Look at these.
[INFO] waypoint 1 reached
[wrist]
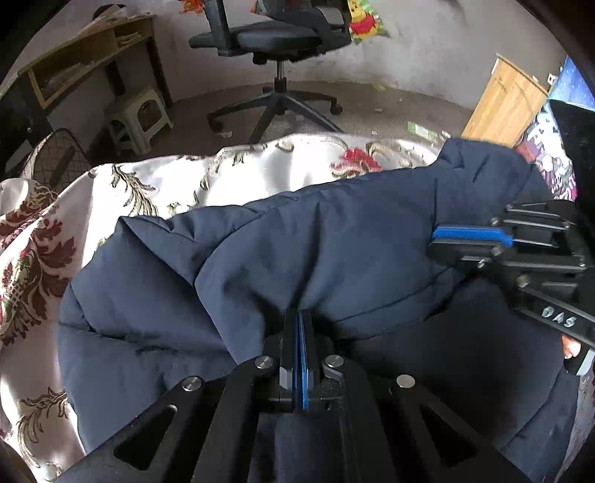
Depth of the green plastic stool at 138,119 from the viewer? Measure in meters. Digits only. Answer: 0.745
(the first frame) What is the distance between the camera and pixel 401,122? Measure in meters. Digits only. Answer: 1.039
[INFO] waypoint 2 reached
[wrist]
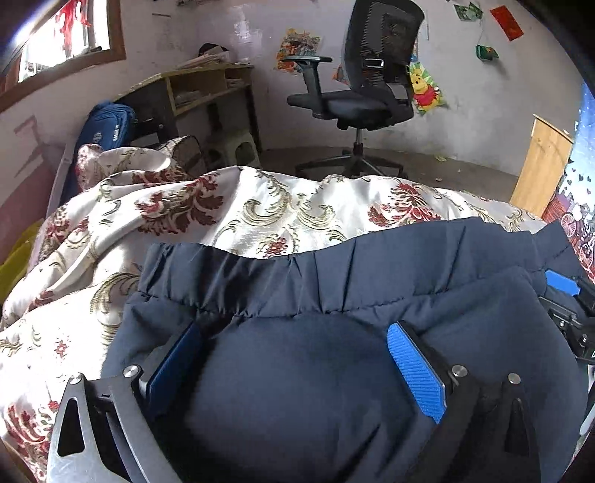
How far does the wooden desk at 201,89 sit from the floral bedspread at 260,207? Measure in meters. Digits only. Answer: 0.793
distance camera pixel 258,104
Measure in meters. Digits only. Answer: 1.403
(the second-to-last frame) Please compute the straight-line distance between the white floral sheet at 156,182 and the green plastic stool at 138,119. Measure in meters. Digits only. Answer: 1.019
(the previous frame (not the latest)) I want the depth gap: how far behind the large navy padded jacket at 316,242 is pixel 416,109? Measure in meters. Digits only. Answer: 1.051
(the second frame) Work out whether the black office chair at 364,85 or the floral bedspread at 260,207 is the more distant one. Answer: black office chair
